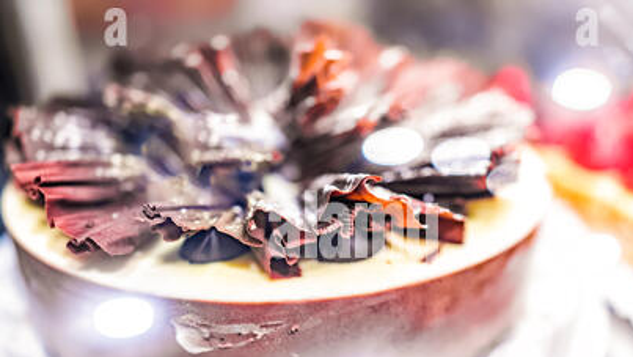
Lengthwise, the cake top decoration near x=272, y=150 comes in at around 201mm.
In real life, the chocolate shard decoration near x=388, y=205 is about 53mm long.
